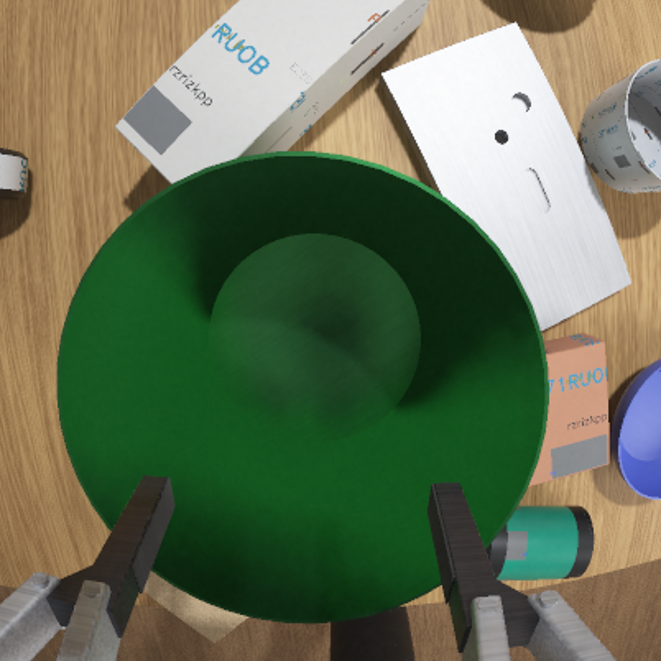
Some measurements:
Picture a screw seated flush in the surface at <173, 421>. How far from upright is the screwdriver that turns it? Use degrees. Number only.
79
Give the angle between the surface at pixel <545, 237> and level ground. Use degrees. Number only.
0
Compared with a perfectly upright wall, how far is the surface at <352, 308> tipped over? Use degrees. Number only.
90
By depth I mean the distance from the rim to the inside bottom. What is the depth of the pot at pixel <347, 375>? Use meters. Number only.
0.177
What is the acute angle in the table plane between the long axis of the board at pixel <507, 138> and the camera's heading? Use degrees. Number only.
30
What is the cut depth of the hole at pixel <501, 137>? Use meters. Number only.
0.015
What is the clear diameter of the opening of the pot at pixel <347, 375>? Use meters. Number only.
0.211
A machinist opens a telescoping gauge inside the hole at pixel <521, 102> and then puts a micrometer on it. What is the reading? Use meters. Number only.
0.016
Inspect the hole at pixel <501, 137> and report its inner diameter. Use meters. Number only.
0.011
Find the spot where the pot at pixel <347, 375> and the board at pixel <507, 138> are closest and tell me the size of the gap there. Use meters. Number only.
0.040
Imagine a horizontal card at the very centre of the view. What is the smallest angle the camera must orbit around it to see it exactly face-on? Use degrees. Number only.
9
